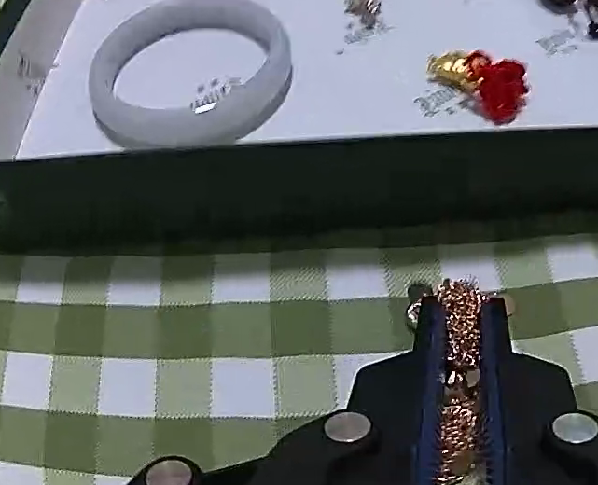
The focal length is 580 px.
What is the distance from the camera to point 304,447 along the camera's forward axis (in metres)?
0.081

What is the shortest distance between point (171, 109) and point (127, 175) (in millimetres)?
51

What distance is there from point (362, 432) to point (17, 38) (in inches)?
6.55

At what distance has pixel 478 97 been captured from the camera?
0.562ft

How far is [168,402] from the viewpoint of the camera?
0.128 metres

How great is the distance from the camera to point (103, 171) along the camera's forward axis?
0.409 feet

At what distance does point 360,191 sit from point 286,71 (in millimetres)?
65

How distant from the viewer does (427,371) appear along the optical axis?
0.094 meters

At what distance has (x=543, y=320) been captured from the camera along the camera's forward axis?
0.131 meters

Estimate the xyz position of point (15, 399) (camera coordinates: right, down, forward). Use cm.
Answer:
(-7.4, 4.0, 13.0)

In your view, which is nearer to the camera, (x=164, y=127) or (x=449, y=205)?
(x=449, y=205)

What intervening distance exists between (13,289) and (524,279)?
138 millimetres

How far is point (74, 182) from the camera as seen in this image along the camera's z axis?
12.8 centimetres

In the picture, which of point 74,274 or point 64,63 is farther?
point 64,63

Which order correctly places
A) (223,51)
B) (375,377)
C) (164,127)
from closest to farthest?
(375,377), (164,127), (223,51)

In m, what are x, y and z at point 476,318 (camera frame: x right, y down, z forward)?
(0.037, 0.017, 0.119)

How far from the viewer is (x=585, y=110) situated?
0.168 meters

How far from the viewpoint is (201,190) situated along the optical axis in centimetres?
13.2

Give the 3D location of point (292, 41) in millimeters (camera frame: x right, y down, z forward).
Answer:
(-4, -69, 194)

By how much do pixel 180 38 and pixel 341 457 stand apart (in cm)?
16.5

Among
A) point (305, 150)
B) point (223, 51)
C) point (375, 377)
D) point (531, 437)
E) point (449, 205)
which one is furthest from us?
point (223, 51)

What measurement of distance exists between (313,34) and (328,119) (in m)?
0.044

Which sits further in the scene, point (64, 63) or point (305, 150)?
point (64, 63)
